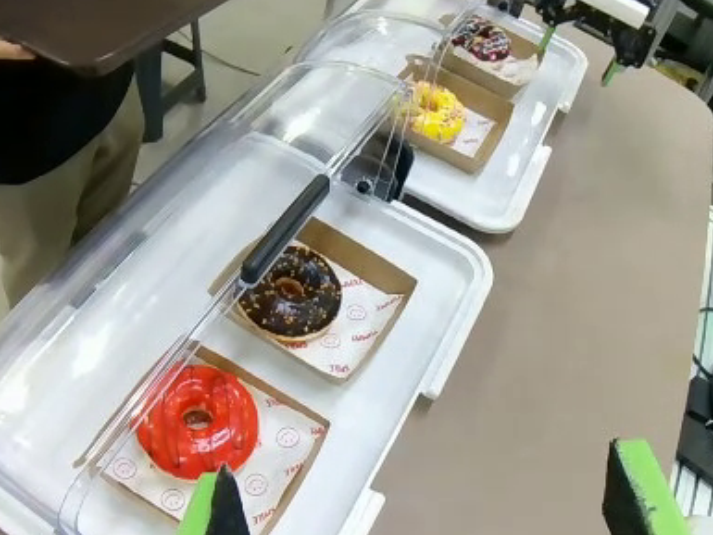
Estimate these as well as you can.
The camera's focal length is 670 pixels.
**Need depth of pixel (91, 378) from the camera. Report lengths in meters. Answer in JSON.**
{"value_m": 0.342}

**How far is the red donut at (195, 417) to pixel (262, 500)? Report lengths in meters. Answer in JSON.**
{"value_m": 0.080}

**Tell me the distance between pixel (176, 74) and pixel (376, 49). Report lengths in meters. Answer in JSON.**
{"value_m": 1.662}

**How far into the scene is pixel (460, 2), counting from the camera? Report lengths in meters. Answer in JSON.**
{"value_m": 0.638}

